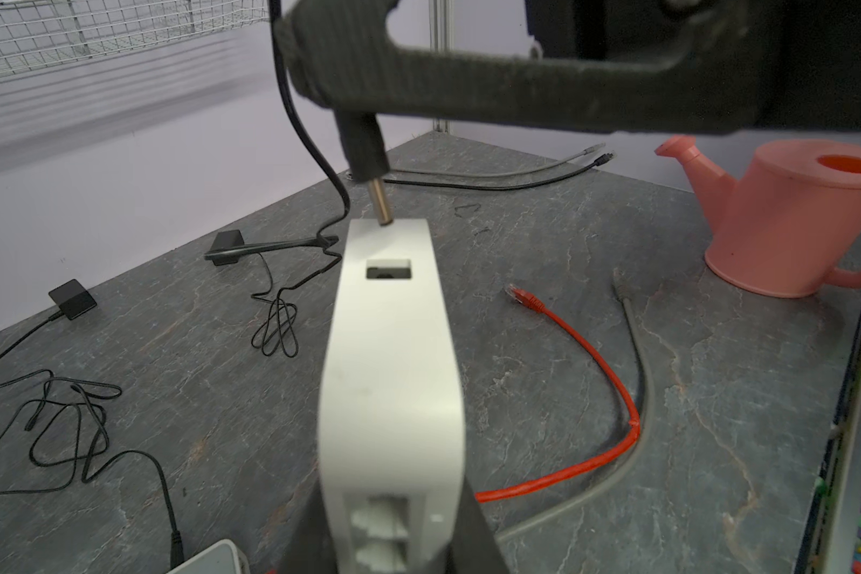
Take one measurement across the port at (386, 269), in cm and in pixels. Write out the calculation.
True size ≈ 1.1 cm
Endpoints: (366, 270), (410, 269)
Size in the image = sqrt((410 - 366)^2 + (270 - 269)^2) = 44 px
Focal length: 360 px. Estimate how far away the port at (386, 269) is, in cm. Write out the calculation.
Distance = focal length * true size / size in the image = 360 * 1.1 / 44 = 9.0 cm
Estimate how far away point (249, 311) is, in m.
0.45
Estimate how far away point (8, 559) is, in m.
0.27
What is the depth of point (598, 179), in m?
0.59
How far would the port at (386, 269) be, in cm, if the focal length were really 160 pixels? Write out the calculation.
Distance = focal length * true size / size in the image = 160 * 1.1 / 44 = 4.0 cm
